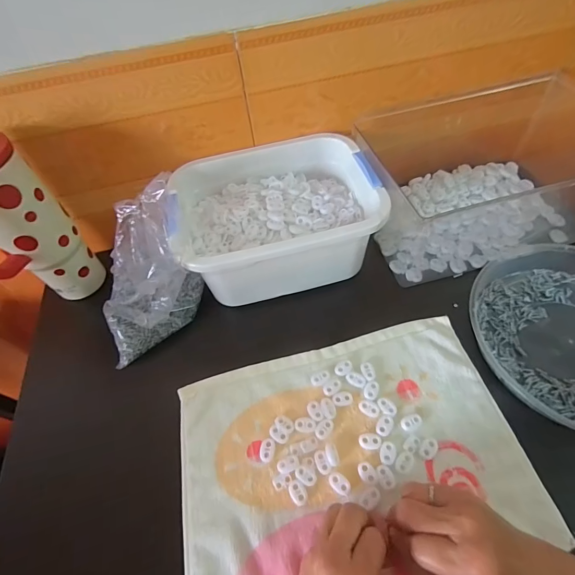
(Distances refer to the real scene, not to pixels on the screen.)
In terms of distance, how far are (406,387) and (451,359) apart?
62 millimetres

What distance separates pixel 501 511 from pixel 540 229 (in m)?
0.382

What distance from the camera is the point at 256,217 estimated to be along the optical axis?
1.409 ft

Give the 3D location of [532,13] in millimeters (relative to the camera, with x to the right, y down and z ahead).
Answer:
(304, -338, 423)

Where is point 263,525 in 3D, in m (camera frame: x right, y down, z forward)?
(-0.022, 0.222, 0.319)

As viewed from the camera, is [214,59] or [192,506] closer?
[192,506]

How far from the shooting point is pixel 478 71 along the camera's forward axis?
0.468 metres

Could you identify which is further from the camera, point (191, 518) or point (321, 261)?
point (321, 261)

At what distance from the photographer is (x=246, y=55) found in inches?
15.12

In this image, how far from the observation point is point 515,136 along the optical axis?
532 mm

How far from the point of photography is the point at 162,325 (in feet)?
1.422

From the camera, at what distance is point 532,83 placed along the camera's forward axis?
1.542ft

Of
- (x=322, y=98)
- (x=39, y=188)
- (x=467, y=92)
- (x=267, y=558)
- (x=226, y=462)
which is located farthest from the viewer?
(x=467, y=92)

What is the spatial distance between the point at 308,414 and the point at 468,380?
0.181 metres

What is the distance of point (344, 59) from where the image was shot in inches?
16.12

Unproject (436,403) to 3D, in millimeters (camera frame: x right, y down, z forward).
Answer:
(162, 127, 373)

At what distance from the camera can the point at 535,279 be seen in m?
0.448

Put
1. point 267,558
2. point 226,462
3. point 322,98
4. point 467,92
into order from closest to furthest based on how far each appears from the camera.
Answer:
1. point 267,558
2. point 226,462
3. point 322,98
4. point 467,92

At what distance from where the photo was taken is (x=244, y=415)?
378 millimetres

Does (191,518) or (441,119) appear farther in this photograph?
(441,119)

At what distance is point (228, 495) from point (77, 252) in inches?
14.08

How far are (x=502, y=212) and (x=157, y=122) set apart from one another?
490 millimetres

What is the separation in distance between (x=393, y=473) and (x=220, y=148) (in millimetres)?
439
